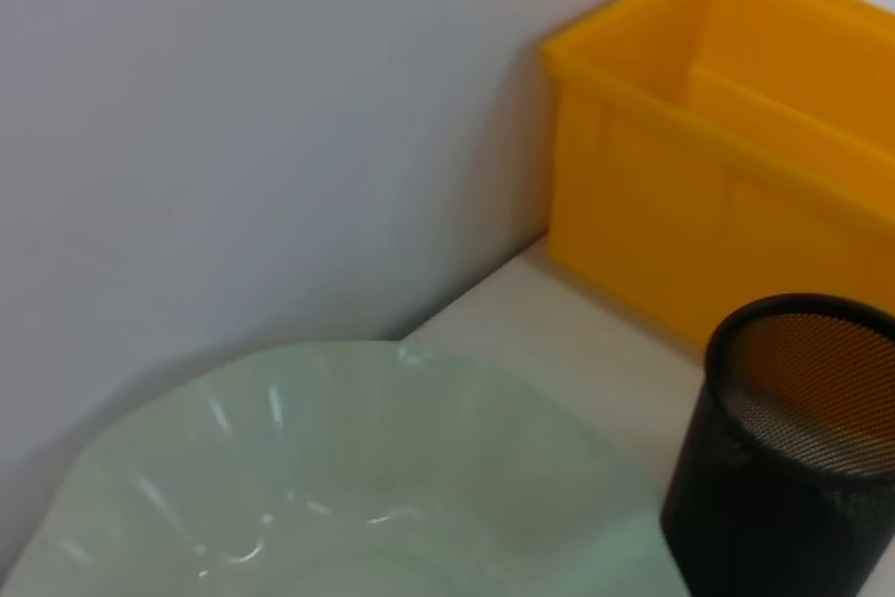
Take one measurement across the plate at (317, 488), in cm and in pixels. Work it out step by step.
Physical size ≈ 21.7 cm
Edge pixels: (14, 570), (676, 570)
Size in the image = 676 - 14 = 662 px
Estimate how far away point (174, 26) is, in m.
0.30
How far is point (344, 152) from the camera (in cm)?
39.2
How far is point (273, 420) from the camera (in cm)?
39.5
